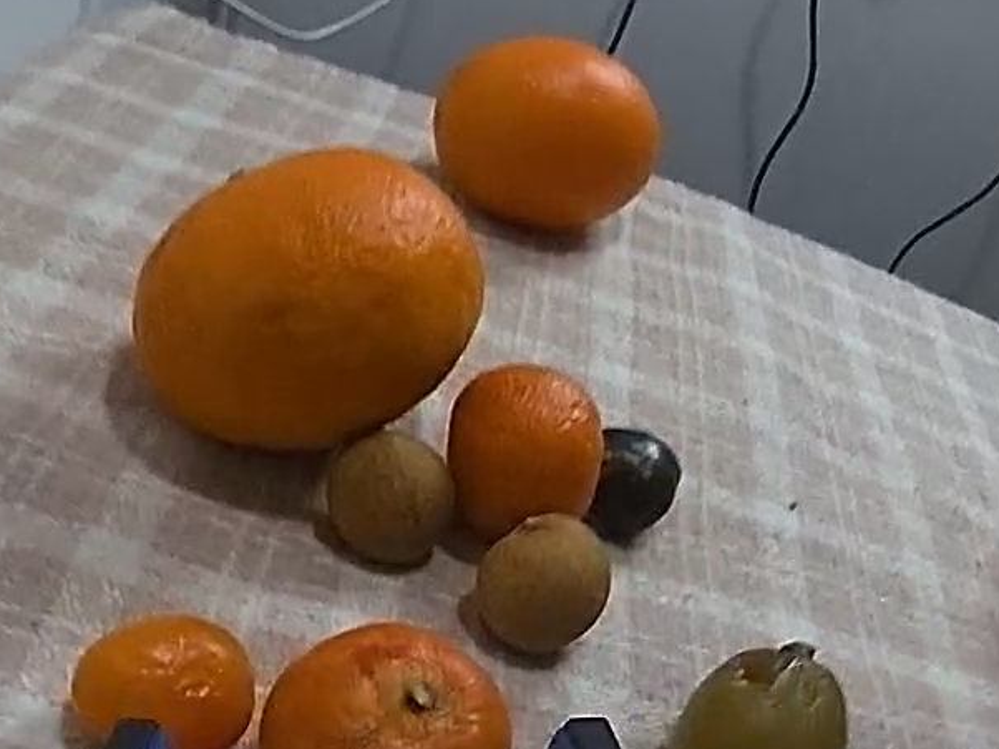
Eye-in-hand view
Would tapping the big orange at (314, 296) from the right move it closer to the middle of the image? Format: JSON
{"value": "no"}

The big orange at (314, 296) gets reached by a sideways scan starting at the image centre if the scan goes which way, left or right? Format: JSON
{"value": "left"}

